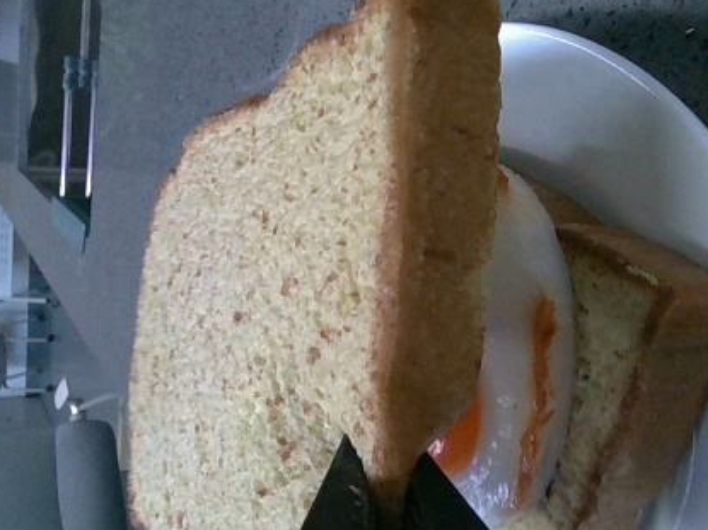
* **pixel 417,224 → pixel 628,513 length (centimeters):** 9.2
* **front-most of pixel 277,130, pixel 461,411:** pixel 461,411
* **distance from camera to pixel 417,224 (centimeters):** 8.6
